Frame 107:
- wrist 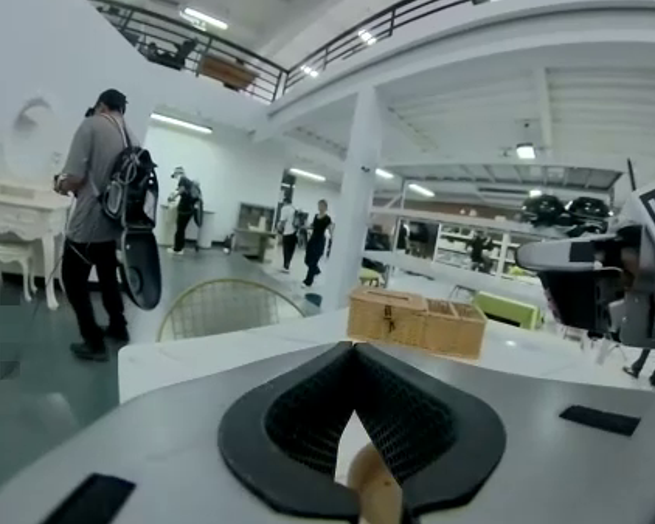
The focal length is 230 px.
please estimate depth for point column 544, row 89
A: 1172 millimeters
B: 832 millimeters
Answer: A
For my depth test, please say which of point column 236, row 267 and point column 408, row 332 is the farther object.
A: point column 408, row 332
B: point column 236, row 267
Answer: B
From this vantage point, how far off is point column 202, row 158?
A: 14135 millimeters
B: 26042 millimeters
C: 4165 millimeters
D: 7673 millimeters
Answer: C
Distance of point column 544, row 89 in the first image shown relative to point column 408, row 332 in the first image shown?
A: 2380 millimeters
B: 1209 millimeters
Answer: A
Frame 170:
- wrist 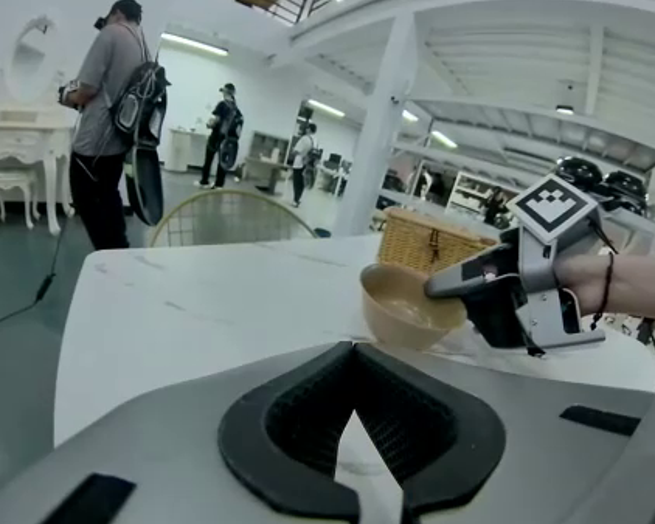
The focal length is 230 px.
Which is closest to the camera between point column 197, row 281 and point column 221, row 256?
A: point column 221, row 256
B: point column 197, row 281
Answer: B
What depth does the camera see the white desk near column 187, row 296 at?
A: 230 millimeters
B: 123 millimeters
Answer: A
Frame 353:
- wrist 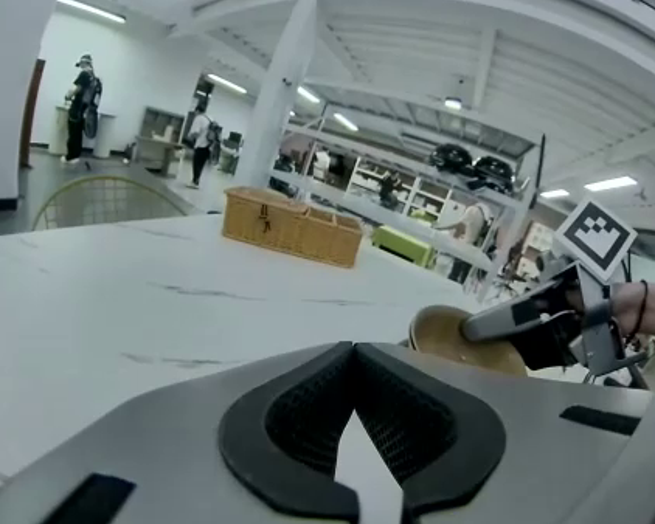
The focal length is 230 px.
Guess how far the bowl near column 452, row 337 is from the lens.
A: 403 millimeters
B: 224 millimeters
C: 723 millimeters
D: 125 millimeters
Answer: B
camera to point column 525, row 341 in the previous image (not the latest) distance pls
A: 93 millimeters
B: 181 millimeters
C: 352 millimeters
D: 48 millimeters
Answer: B
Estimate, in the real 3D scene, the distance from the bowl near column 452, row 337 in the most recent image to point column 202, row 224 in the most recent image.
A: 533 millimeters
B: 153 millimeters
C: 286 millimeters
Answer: A
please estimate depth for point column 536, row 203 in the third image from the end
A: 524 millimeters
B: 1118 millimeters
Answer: B
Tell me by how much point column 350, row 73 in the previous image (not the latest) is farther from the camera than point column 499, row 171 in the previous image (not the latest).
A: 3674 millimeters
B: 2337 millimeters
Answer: B
